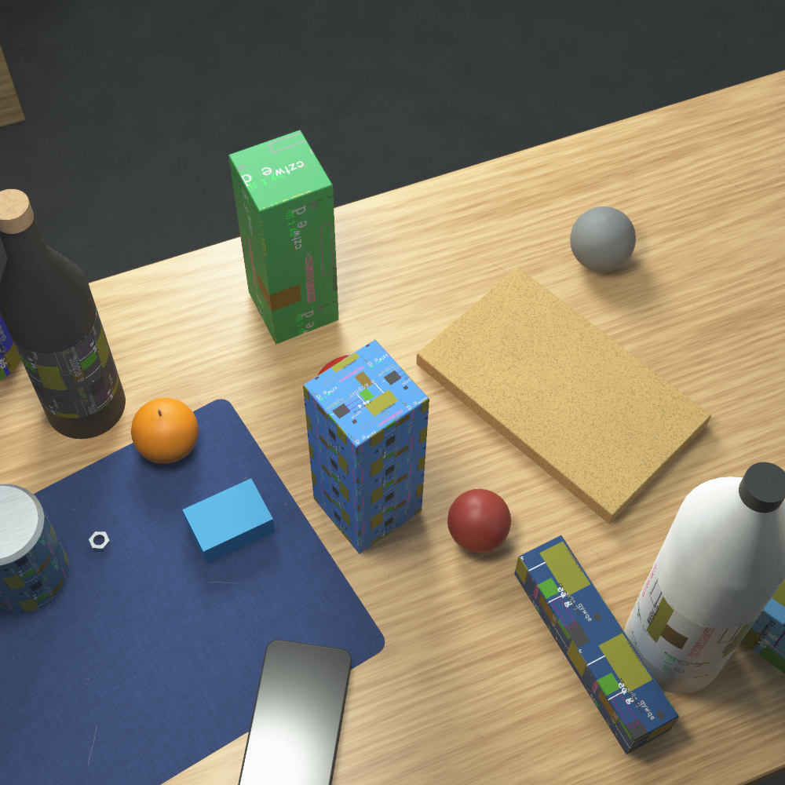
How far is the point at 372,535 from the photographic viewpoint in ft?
3.757

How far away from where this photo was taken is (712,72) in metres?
2.685

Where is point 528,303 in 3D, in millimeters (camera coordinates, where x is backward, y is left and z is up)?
(-1277, -135, 88)

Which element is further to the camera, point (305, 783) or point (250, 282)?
point (250, 282)

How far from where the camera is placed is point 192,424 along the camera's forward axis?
3.863 feet

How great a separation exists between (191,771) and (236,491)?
24.6cm

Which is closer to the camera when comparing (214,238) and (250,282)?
(250,282)

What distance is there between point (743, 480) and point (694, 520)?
0.209 feet

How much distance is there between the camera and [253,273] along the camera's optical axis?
1234mm

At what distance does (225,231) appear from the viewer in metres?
2.459

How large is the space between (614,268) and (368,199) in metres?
0.271

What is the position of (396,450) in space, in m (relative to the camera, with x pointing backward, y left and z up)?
(-1.039, -0.003, -0.047)

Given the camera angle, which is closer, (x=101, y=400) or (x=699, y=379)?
(x=101, y=400)

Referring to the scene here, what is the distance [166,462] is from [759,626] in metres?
0.540

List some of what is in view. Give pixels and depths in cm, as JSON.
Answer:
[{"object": "box", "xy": [564, 393], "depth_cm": 122.4}, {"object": "bottle", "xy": [56, 328], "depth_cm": 106.1}]

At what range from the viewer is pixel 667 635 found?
100.9cm

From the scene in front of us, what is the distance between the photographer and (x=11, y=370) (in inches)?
48.95

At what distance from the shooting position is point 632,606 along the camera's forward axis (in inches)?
44.73
